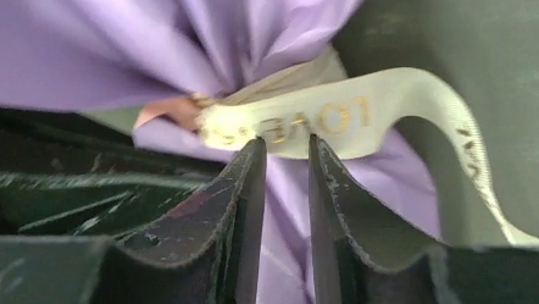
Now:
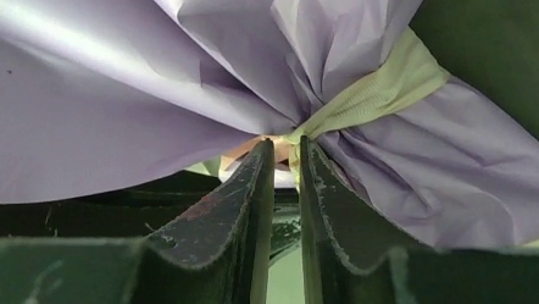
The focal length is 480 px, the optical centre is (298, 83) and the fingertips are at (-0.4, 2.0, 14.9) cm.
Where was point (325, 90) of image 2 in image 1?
[261, 68]
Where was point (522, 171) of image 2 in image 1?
[396, 167]
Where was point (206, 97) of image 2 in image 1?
[170, 46]
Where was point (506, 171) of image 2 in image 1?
[385, 166]
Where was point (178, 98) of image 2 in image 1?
[145, 39]
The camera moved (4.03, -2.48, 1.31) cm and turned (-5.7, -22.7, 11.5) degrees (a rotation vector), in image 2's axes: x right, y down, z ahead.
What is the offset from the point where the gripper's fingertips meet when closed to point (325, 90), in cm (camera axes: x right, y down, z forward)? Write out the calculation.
Same point in image 1: (261, 68)
Lens distortion: small
Corrected for the turn = (261, 68) rotated by (5.7, 22.7, -11.5) degrees = (448, 6)
Parallax in x = 448 - 325 = 123 px
Pixels from centre = 448 - 298 = 150 px
Depth = (focal length * move right - pixels from centre * move ahead) / parallax = (480 * 4.03 - 150 * 1.31) / 123 = (1934.4 - 196.5) / 123 = 1737.9 / 123 = 14.1 cm
Right of the camera = (x - centre x) * depth / focal length = (325 - 298) * 14.1 / 480 = 0.8 cm
Down from the camera = (y - centre y) * depth / focal length = (90 - 83) * 14.1 / 480 = 0.2 cm
From the fingertips = (right, down, depth) - fingertips = (0.8, 0.2, 14.1) - (-0.4, 2.0, 14.9) = (1.2, -1.8, -0.8) cm
Between the fingers? maybe
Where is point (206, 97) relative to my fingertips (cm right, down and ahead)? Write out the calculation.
Same point in image 1: (170, 46)
Lens distortion: small
Corrected for the turn = (170, 46) rotated by (5.7, 22.7, -11.5) degrees = (352, 6)
Parallax in x = 352 - 206 = 146 px
Pixels from centre = 352 - 298 = 54 px
Depth = (focal length * move right - pixels from centre * move ahead) / parallax = (480 * 4.03 - 54 * 1.31) / 146 = (1934.4 - 70.74) / 146 = 1863.66 / 146 = 12.8 cm
Right of the camera = (x - centre x) * depth / focal length = (206 - 298) * 12.8 / 480 = -2.5 cm
Down from the camera = (y - centre y) * depth / focal length = (97 - 83) * 12.8 / 480 = 0.4 cm
From the fingertips = (right, down, depth) - fingertips = (-2.5, 0.4, 12.8) - (-0.4, 2.0, 14.9) = (-2.1, -1.6, -2.1) cm
Between the fingers? no
